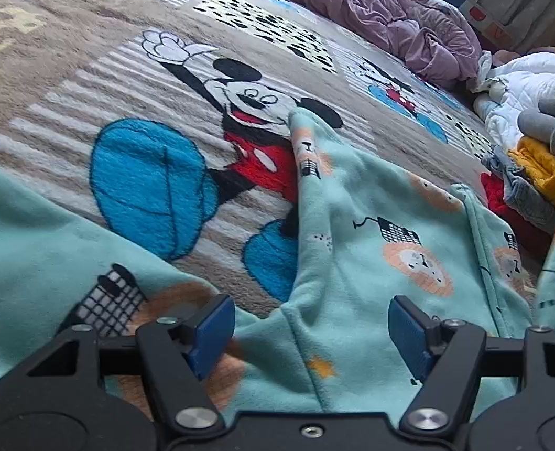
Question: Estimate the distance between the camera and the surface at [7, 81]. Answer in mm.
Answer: 208 millimeters

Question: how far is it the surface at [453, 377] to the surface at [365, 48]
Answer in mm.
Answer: 1118 millimeters

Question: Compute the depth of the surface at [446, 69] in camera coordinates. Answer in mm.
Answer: 1202 millimeters

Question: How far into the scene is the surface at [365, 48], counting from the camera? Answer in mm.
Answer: 1023 millimeters

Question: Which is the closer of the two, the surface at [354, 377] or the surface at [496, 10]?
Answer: The surface at [354, 377]

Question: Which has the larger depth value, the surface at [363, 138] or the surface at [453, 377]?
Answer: The surface at [363, 138]

